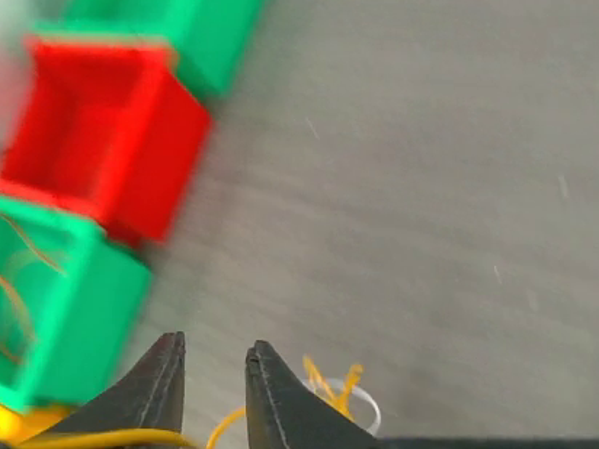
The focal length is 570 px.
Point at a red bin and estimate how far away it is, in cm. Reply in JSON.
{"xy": [93, 124], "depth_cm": 47.7}
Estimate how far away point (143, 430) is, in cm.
8.9
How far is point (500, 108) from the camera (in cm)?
32.6
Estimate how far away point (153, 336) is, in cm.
39.3
